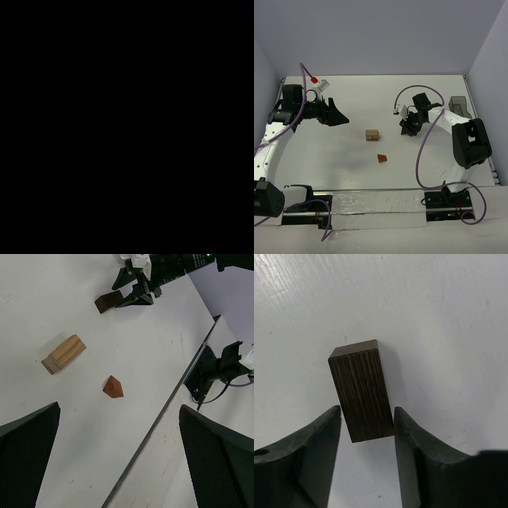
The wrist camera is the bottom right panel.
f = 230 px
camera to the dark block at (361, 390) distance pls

13.7 cm.

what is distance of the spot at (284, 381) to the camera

16.3 cm.

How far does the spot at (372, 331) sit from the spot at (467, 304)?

6.4 cm.

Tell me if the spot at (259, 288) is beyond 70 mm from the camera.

Yes.

